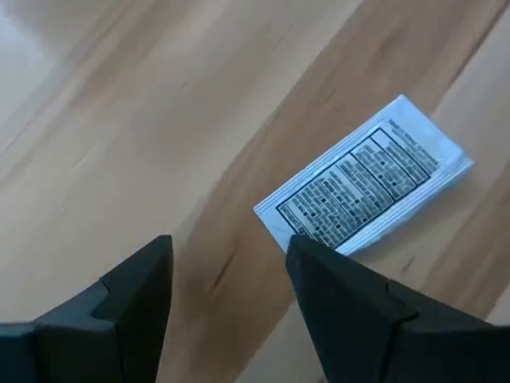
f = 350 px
To grasp the white packet located at <363, 192>, the jaws have to slide right.
In this image, the depth of the white packet located at <363, 192> is roughly ten centimetres.
Seen from the hand camera, aiming at the white packet located at <363, 192> calls for a shift up.
